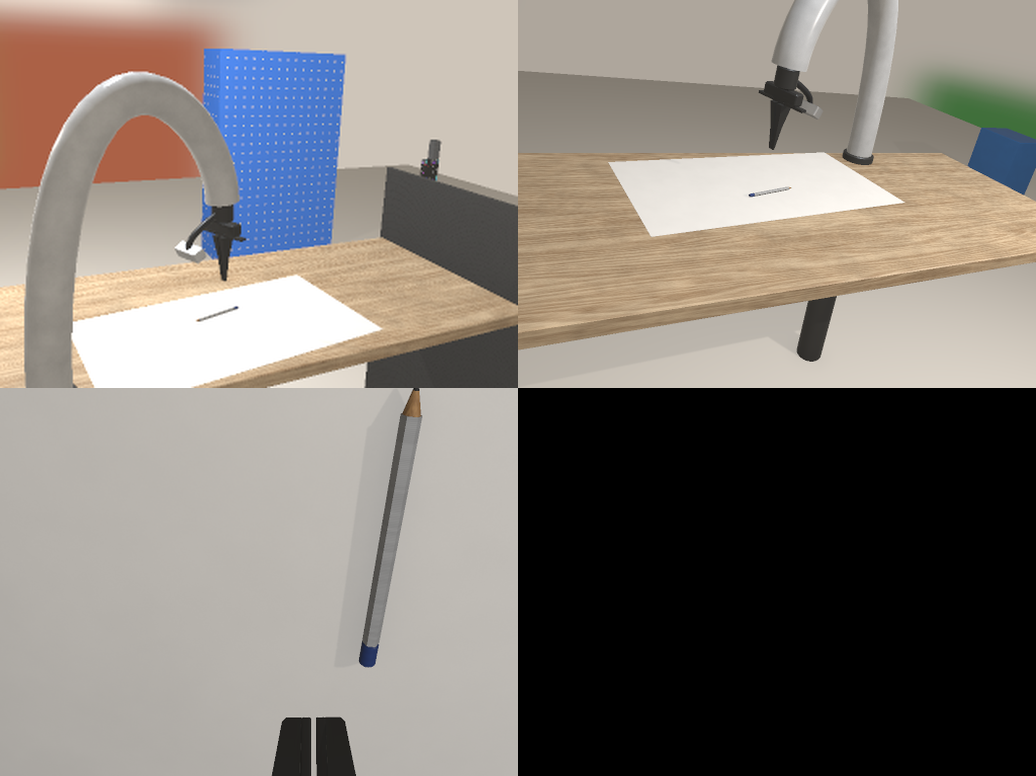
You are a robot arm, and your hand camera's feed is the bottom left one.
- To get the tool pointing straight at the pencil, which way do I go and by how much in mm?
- You'd go 30 millimetres right and 7 millimetres up.
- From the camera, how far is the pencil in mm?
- Roughly 178 millimetres.
